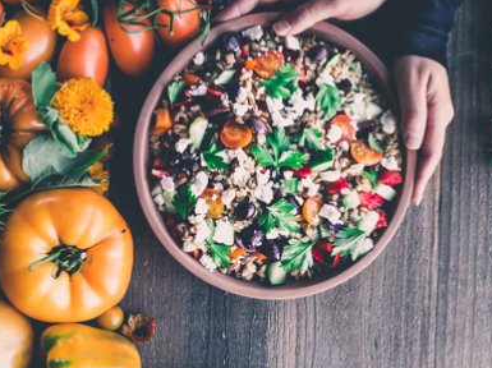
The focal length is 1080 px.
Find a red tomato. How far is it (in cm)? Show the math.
Position in the image: (129, 37)
Endpoints: (111, 3), (141, 74)
Size in the image = √((141 - 111)² + (74 - 3)²) = 77 px
Real size ≈ 6.5 cm
Depth = focal length · real size / size in the image = 1080 · 6.5 / 77 = 91.2 cm
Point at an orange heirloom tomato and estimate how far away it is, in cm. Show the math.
Position in the image: (65, 256)
Endpoints: (13, 304), (115, 208)
Size in the image = √((115 - 13)² + (304 - 208)²) = 140 px
Real size ≈ 11.5 cm
Depth = focal length · real size / size in the image = 1080 · 11.5 / 140 = 88.7 cm
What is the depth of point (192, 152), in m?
0.91
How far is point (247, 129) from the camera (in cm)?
89.8
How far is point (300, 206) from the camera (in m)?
0.92
